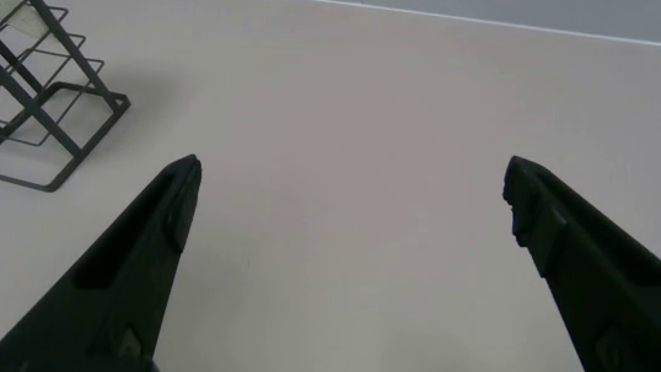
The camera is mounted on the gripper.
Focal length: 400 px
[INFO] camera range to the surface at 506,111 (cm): 46.6
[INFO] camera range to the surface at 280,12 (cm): 58.5
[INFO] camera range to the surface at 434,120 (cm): 46.1
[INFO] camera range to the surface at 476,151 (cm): 43.5
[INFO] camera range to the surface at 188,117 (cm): 47.3
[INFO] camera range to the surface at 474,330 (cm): 33.3
